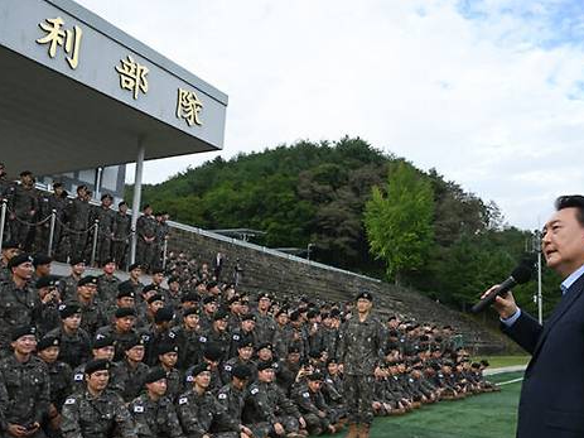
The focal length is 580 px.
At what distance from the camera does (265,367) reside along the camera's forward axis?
6587mm

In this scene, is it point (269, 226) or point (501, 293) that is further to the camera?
point (269, 226)

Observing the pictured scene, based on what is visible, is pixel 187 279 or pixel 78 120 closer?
pixel 78 120

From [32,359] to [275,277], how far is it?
61.5 feet

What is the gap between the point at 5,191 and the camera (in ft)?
30.8

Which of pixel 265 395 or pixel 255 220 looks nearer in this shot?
pixel 265 395

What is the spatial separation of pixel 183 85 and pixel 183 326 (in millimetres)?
5934

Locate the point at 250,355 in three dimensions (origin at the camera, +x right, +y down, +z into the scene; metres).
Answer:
(-0.49, 1.60, 6.75)

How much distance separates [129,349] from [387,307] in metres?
22.9

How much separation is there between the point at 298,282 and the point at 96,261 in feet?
48.5

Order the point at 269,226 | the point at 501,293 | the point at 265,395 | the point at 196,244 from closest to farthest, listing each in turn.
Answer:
the point at 501,293
the point at 265,395
the point at 196,244
the point at 269,226

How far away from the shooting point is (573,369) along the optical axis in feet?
6.27

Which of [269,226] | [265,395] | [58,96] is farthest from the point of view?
[269,226]

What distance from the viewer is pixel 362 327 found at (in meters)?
6.61

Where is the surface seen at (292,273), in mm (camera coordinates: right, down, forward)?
(9, 2446, 25918)

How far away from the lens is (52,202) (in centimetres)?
1007

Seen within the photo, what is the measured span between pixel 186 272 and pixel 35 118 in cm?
540

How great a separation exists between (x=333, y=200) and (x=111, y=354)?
134 ft

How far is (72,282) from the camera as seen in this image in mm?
7490

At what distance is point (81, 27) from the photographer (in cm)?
913

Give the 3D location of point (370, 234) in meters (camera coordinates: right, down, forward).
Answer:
(5.28, 1.02, 38.62)

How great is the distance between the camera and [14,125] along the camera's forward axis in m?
12.0

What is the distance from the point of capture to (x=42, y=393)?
5.07 meters
